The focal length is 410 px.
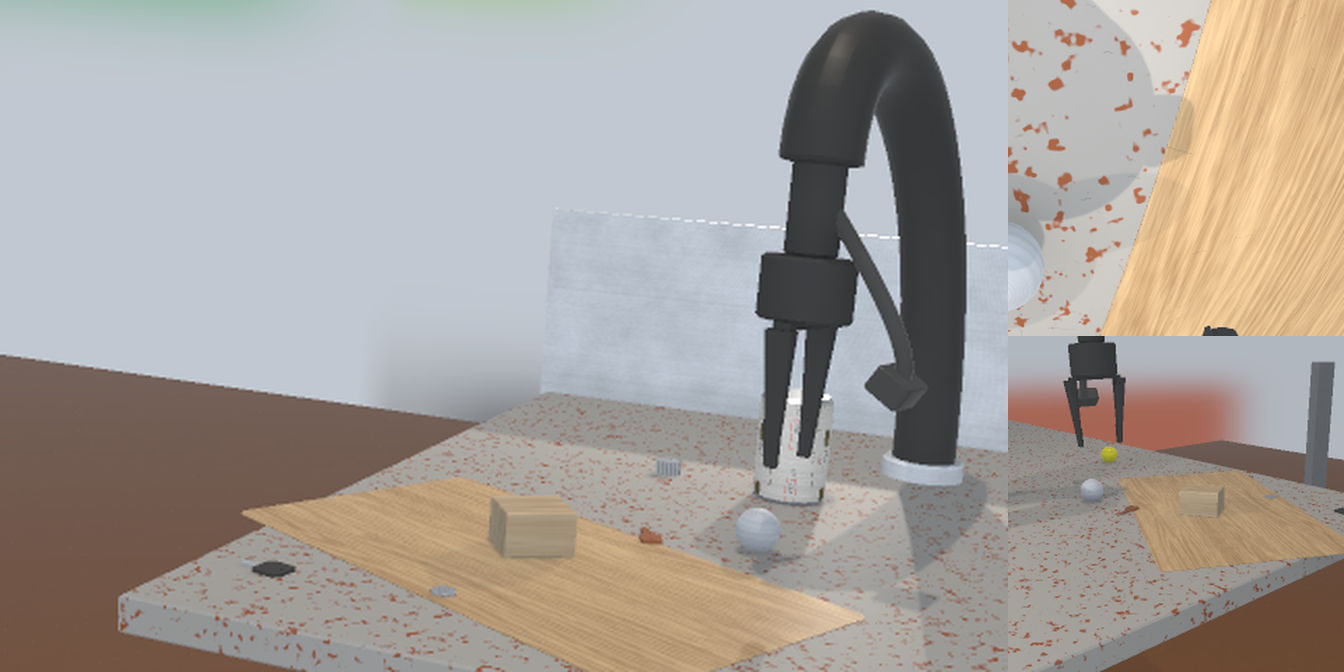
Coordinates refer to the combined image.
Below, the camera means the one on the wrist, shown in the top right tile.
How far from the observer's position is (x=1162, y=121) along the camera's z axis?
0.173 meters

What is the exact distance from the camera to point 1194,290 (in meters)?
0.218

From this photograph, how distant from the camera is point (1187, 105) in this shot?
17.2 cm

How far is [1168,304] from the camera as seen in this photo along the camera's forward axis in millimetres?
219

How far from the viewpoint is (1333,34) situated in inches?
6.90

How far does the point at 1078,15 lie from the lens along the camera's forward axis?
14.6 centimetres

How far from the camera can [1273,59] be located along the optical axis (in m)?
0.173
